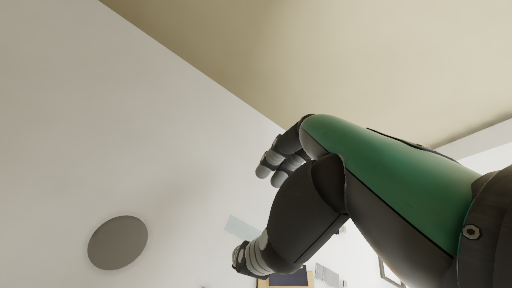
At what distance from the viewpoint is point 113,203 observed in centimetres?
28.8

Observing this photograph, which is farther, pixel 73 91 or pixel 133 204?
pixel 73 91

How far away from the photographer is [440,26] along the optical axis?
1.762 ft

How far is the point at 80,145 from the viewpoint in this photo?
0.999 feet

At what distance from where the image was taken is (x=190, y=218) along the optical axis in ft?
1.082

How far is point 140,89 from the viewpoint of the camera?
41.0 cm

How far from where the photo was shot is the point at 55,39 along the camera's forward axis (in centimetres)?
37.3

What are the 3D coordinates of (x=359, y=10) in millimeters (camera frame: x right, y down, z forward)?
(315, -406, 567)

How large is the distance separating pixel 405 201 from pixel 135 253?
1.101 feet

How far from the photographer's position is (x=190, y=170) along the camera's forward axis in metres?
0.373

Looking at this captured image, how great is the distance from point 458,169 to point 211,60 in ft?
2.952

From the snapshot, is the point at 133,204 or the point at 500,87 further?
the point at 500,87

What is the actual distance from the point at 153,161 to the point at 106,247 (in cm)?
14.3

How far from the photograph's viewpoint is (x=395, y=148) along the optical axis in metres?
0.077

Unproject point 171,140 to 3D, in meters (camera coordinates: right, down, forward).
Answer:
(-0.175, -0.007, 0.386)

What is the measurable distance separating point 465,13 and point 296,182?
0.777 metres

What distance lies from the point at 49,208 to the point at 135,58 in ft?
1.146

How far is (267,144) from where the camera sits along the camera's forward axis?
1.696 feet

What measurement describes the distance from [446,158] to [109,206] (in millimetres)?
376

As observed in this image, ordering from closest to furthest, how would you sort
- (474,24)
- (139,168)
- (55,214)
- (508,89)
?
(55,214) → (139,168) → (474,24) → (508,89)

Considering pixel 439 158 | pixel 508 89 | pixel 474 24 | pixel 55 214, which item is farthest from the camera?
pixel 508 89

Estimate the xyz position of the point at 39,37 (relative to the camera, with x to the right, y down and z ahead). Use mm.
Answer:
(-417, -205, 359)

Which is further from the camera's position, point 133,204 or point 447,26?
point 447,26
